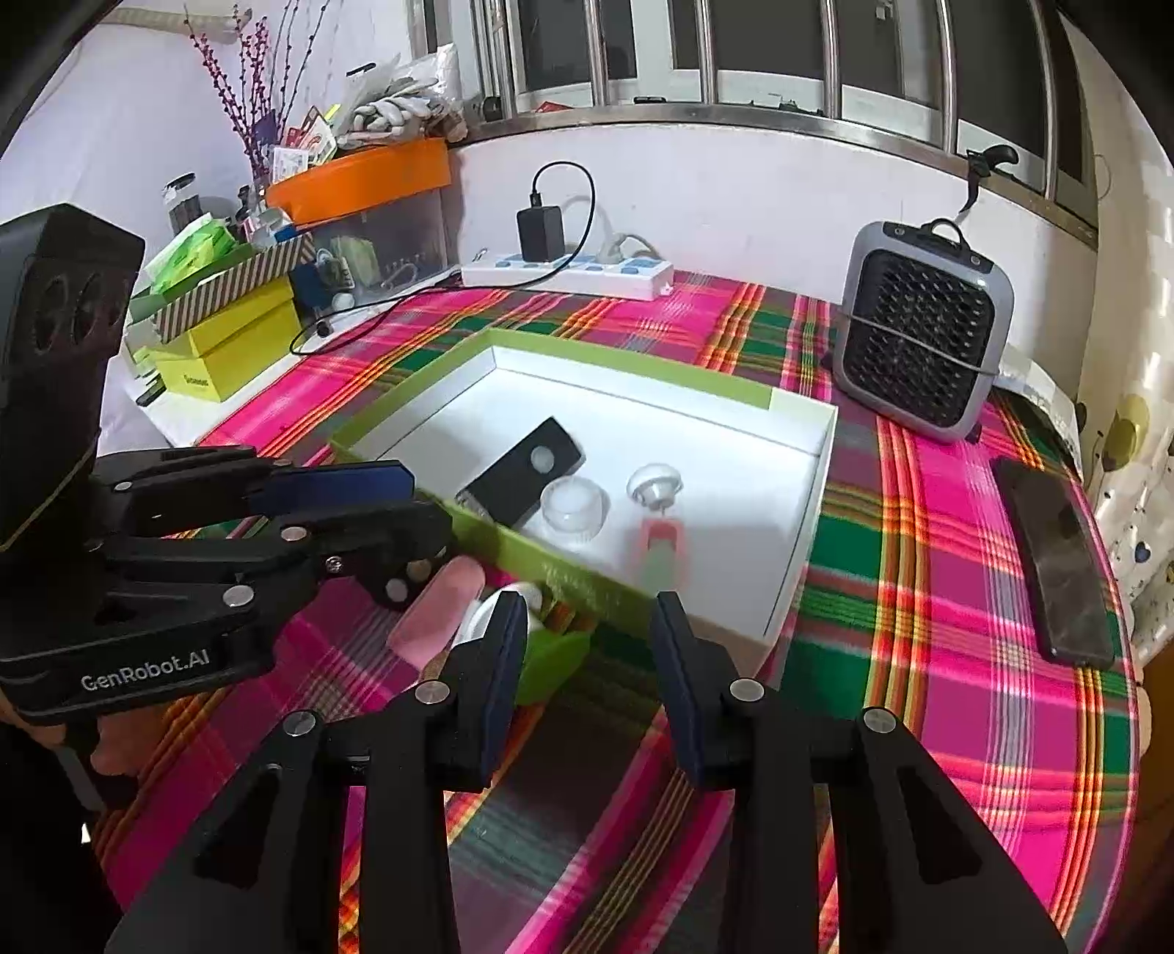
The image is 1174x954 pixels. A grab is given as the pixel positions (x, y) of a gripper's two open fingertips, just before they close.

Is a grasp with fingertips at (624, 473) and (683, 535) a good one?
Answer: Yes

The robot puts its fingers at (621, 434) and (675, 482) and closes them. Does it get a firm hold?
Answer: No

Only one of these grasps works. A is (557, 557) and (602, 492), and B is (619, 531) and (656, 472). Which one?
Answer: A

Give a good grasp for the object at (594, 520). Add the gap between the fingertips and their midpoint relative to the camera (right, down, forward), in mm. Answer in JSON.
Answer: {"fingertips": [[528, 517], [623, 519]], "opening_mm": 45, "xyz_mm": [-4, 12, 213]}

